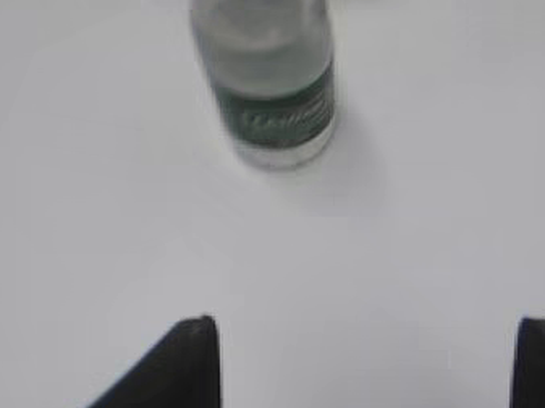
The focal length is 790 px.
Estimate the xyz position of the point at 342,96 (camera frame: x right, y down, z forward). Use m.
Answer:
(0.038, -0.059, 0.429)

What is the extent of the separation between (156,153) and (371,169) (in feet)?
0.37

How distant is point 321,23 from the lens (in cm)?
32.4

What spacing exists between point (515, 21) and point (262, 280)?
20.8 centimetres

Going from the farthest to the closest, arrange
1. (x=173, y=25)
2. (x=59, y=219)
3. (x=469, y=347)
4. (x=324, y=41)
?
1. (x=173, y=25)
2. (x=59, y=219)
3. (x=469, y=347)
4. (x=324, y=41)

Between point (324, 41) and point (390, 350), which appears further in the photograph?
point (390, 350)

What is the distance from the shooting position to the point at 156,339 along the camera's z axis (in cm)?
38.1

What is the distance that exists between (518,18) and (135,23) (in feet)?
0.72

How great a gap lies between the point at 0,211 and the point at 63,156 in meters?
0.04

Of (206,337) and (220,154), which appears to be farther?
(220,154)

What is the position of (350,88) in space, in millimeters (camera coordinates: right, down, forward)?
(42, -63, 430)

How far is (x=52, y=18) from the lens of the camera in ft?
1.52

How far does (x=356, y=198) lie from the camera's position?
403 mm

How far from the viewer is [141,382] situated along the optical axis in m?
0.10

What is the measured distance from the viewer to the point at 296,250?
39.3 centimetres

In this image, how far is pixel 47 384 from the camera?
0.38 metres

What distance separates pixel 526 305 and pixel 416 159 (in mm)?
92

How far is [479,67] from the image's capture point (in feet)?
1.41

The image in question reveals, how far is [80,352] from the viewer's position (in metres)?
0.38

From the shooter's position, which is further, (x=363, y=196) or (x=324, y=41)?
(x=363, y=196)

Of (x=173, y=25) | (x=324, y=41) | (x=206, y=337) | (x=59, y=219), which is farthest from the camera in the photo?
(x=173, y=25)

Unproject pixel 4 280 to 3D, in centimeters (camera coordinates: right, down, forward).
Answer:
(-12.7, 3.6, 39.8)

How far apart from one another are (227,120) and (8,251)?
0.12m
